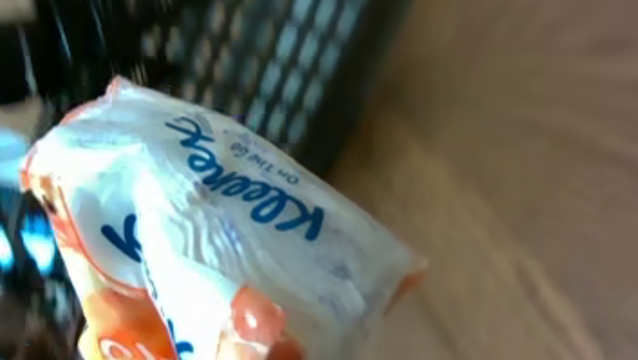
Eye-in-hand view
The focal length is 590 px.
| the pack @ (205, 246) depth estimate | 0.08 m |
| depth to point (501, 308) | 0.35 m |
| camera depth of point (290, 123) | 0.57 m |
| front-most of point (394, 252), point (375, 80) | point (394, 252) |
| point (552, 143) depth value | 0.36 m |
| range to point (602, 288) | 0.30 m |
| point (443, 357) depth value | 0.38 m |
